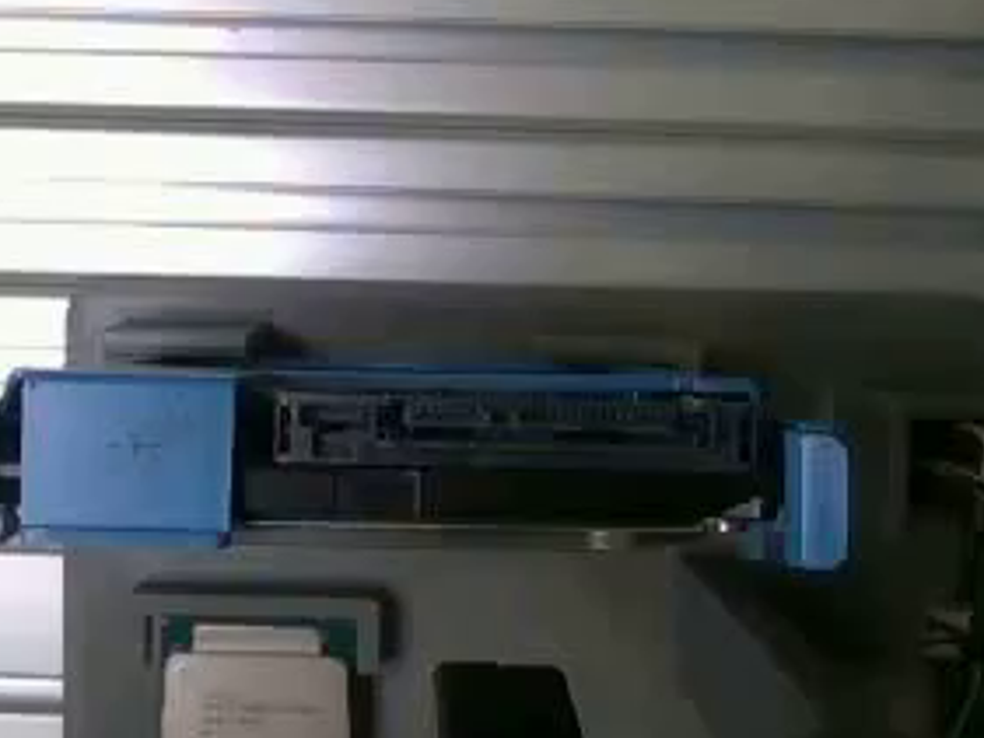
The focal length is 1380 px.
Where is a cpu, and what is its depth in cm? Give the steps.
Pixel: (257, 711)
Edges: (162, 731), (351, 731)
Size in pixels = 351 − 162 = 189 px
True size ≈ 4.3 cm
Distance from the camera = focal length × true size ÷ size in pixels = 1380 × 4.3 ÷ 189 = 31.4 cm
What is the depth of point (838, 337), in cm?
32.0
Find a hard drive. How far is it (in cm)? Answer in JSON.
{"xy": [369, 459], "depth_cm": 17.2}
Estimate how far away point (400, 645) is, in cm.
32.3
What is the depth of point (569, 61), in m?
0.32
